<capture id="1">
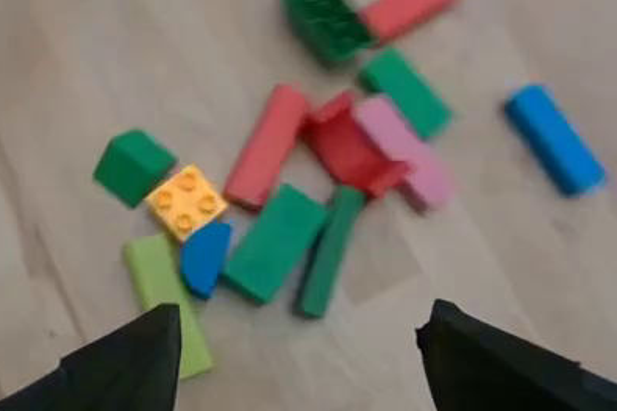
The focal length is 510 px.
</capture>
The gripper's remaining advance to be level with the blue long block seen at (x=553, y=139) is 223 millimeters.
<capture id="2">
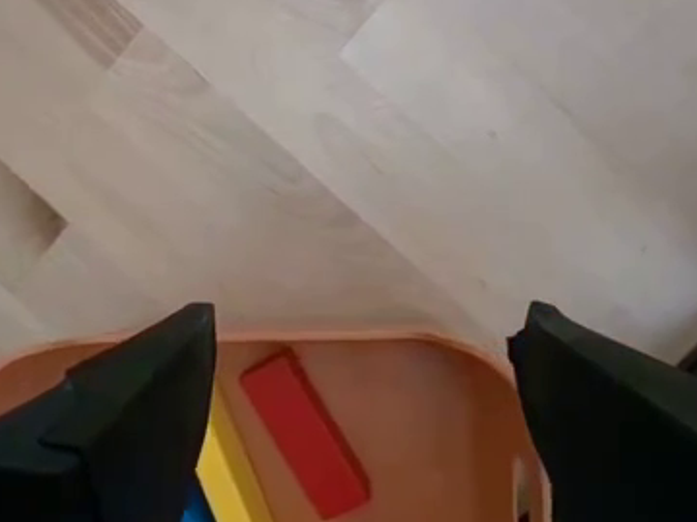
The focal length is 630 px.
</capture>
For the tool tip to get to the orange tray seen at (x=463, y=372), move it 58 millimeters to the right, 109 millimeters down and 144 millimeters forward.
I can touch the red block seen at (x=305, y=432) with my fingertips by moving 14 millimeters to the left, 132 millimeters down and 131 millimeters forward.
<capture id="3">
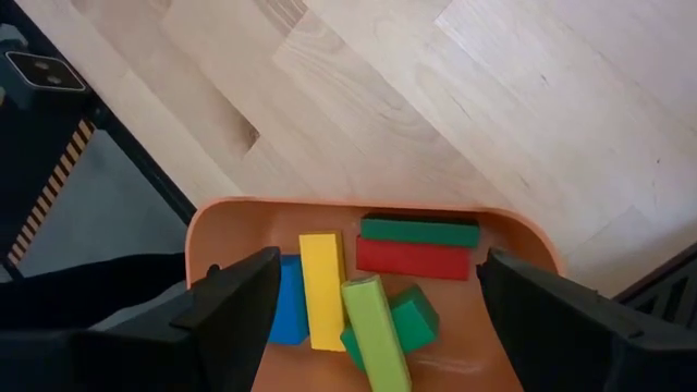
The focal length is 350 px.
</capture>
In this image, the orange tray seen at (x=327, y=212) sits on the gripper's left.
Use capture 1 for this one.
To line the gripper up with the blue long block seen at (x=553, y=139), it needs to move 175 millimeters to the right.
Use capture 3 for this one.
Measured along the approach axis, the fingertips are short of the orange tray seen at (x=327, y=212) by 150 millimeters.
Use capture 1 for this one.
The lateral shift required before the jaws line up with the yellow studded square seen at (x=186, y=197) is 49 millimeters to the left.
